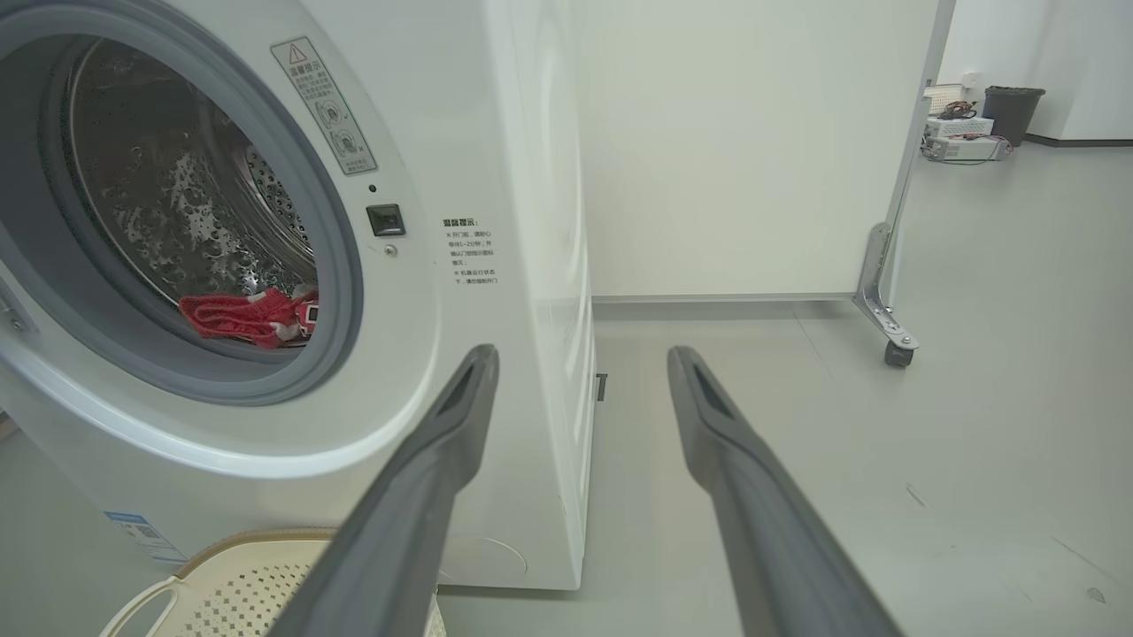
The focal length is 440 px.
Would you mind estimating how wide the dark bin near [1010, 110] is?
About 21.6 cm
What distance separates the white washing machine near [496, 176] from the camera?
About 24.9 cm
